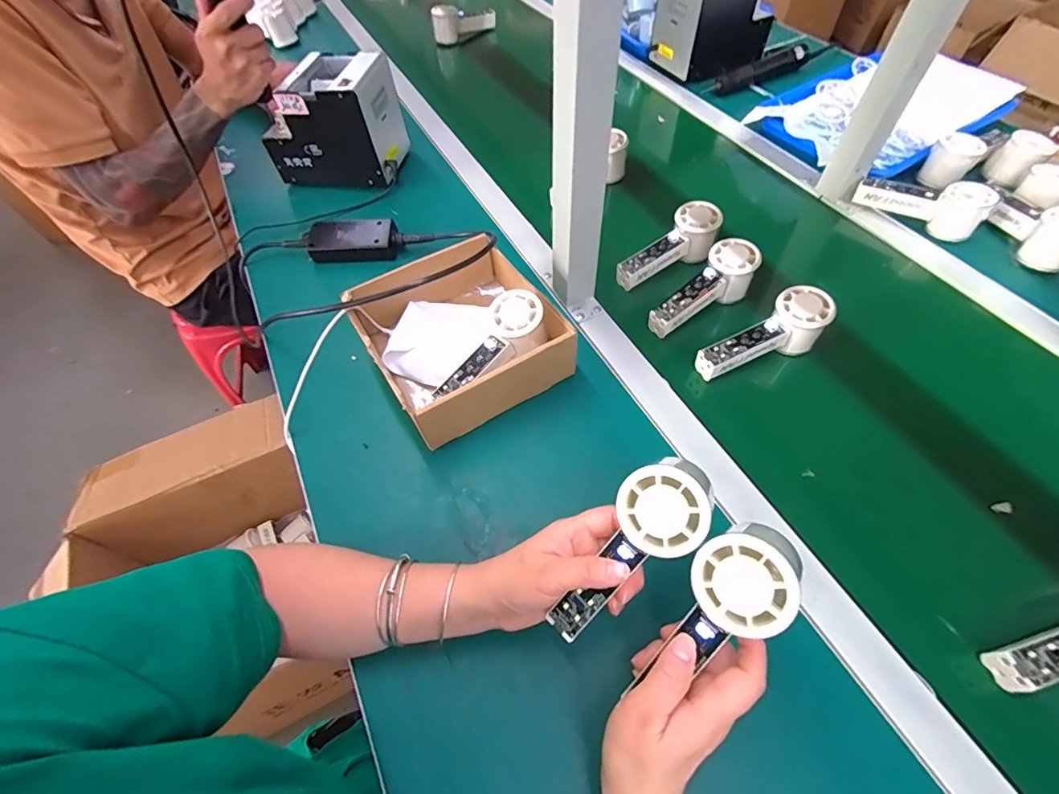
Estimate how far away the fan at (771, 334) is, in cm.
53.1
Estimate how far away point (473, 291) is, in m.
0.49
